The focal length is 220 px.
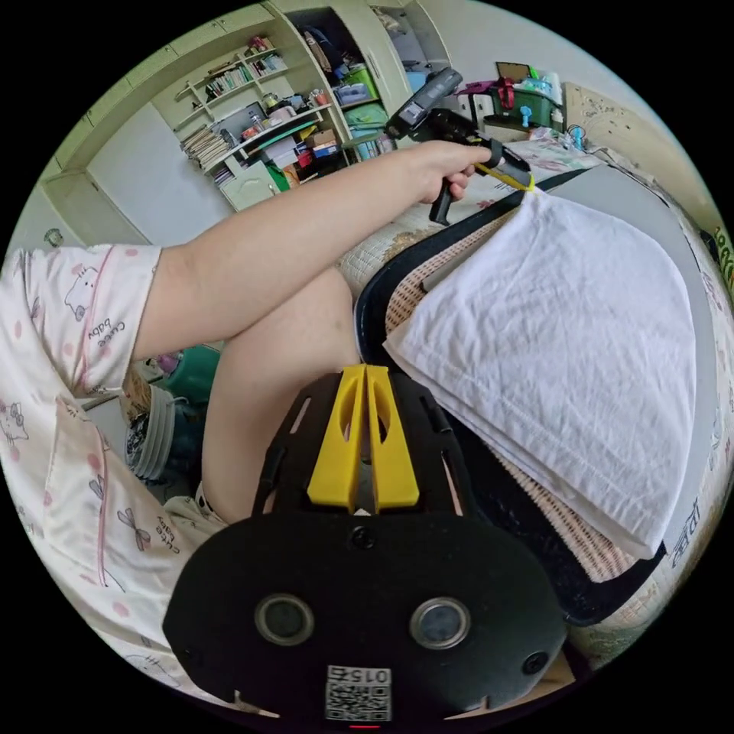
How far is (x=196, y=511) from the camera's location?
0.238 metres

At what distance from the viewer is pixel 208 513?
0.236 m
